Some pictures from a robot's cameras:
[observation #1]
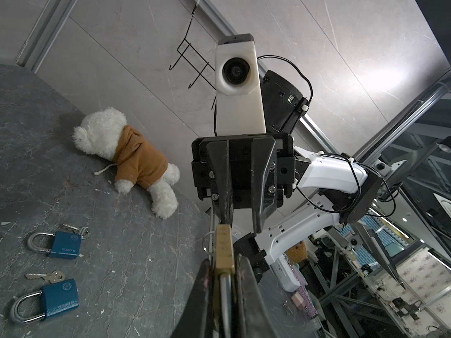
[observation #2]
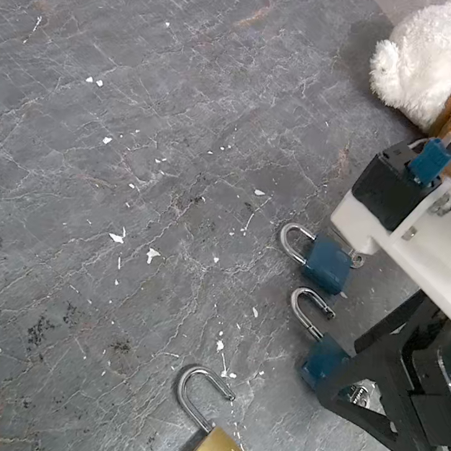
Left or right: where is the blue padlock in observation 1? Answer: left
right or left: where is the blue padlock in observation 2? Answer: right
